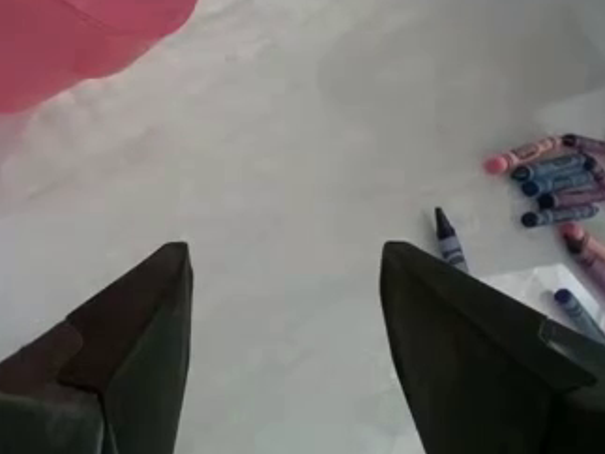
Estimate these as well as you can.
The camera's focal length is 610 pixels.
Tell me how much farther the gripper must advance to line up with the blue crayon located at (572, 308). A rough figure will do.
173 mm
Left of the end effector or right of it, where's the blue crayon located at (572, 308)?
right
